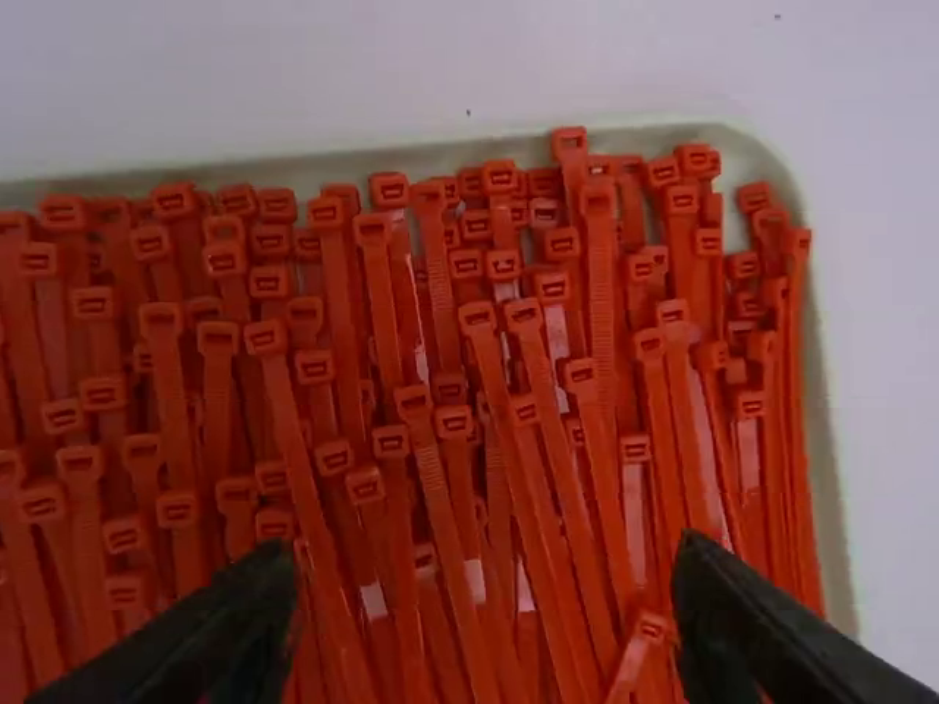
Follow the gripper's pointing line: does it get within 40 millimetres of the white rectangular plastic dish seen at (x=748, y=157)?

no

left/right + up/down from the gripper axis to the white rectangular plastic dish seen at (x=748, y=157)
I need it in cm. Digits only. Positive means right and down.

(8.0, -5.1)

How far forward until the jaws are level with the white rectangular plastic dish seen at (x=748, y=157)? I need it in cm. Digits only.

11.0

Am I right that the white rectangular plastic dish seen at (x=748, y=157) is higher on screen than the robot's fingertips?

yes

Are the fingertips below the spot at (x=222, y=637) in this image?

no

